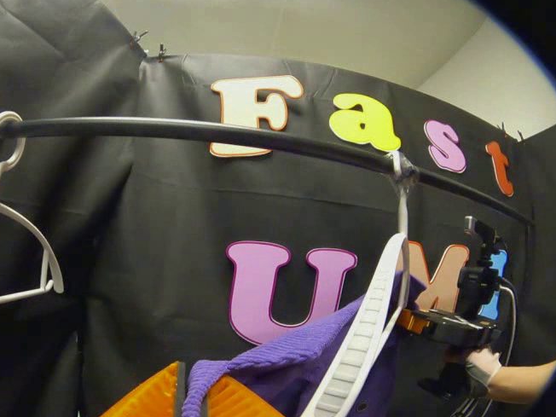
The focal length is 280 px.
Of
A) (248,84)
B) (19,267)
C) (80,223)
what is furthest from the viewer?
(248,84)

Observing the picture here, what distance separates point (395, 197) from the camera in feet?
2.381

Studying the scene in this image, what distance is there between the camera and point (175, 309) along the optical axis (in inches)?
21.71

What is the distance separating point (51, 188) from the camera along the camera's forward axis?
1.209 ft

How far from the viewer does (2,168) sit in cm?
13.5

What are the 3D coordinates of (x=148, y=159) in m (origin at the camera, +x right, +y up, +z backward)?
(-0.333, 0.155, -0.657)

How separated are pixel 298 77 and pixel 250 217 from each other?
575 millimetres

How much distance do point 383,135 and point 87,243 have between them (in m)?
0.876

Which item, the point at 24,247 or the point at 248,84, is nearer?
the point at 24,247

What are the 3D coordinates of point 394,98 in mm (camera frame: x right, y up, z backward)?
(450, 441, -851)

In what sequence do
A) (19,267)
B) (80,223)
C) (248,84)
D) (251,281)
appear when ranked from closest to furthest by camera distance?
1. (19,267)
2. (80,223)
3. (251,281)
4. (248,84)

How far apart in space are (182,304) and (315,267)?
33.0 cm

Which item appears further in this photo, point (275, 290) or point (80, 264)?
point (275, 290)

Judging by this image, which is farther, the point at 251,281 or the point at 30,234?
the point at 251,281

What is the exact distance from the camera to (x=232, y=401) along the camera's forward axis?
8.6 centimetres

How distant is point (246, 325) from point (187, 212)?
0.340 metres

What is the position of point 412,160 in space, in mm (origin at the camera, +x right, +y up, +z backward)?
(427, 171, -766)

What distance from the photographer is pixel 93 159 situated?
0.505 meters

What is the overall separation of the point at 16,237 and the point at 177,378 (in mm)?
408

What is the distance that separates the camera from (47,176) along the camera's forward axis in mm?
357

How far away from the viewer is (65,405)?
12.95 inches

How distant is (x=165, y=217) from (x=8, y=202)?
38.1cm

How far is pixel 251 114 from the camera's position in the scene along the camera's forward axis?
74.3 centimetres
